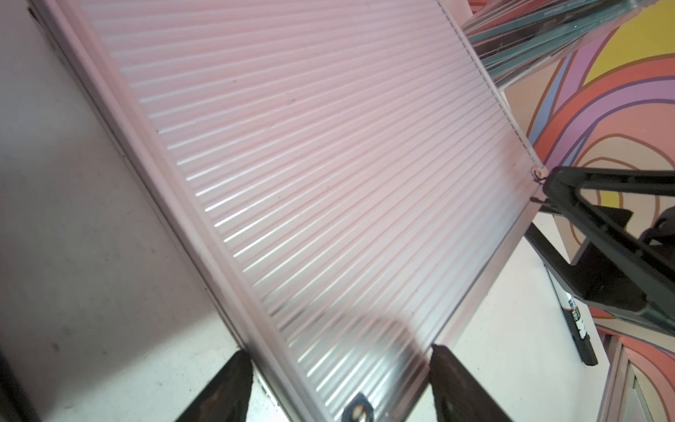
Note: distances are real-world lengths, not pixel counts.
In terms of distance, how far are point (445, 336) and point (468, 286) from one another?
0.03m

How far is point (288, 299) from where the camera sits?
0.08 m

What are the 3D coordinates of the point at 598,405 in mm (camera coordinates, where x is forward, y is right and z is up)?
(354, 351, -245)

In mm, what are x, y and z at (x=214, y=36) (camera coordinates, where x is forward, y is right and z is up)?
(91, -42, 56)

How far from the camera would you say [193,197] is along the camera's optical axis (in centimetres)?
7.6

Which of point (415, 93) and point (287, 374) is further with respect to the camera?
point (415, 93)

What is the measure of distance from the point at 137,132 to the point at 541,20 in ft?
1.06

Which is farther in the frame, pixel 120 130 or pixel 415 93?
pixel 415 93

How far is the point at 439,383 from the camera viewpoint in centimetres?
8.0

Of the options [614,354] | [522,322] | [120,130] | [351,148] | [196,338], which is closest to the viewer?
[120,130]

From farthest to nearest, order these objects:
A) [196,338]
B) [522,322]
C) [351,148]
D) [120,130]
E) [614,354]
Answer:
[614,354] > [522,322] > [196,338] > [351,148] > [120,130]

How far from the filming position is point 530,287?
314 millimetres

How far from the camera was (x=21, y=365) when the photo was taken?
10.1 cm

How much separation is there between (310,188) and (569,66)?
45.1cm

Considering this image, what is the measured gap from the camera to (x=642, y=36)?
0.30 metres

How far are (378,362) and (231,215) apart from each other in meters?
0.07

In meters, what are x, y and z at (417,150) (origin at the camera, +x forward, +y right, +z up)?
(0.123, 0.037, 0.026)

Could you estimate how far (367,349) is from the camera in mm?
90

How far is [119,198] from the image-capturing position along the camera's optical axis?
12.6cm

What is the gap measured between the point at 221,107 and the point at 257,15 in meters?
0.04

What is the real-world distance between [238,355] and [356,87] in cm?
10.7

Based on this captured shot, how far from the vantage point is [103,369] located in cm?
11.3

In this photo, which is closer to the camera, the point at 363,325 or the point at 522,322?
the point at 363,325
